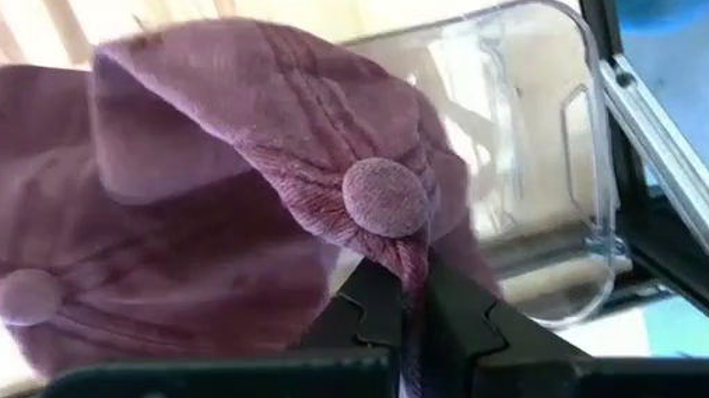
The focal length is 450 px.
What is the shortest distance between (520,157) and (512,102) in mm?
41

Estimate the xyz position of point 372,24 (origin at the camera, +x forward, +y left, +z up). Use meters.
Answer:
(0.308, -0.013, 0.121)

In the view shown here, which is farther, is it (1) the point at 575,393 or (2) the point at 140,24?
(2) the point at 140,24

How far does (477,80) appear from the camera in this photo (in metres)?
0.32

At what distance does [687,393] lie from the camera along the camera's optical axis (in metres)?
0.04

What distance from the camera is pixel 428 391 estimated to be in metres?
0.08

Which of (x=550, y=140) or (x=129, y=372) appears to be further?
(x=550, y=140)

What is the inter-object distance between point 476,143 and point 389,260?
0.850 feet

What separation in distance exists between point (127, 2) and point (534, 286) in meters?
0.36

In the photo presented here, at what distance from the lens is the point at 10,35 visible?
315 mm

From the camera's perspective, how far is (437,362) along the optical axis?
3.06 inches

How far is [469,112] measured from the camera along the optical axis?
1.060 feet

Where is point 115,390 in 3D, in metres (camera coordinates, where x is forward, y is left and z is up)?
(0.035, 0.018, -0.015)

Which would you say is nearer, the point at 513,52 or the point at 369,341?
the point at 369,341

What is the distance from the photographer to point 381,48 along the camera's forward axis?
312mm

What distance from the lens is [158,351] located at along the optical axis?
150 millimetres

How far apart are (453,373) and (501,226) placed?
0.29m

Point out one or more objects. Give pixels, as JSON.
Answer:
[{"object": "top button", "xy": [385, 197]}, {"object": "clear plastic bin", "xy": [551, 141]}]
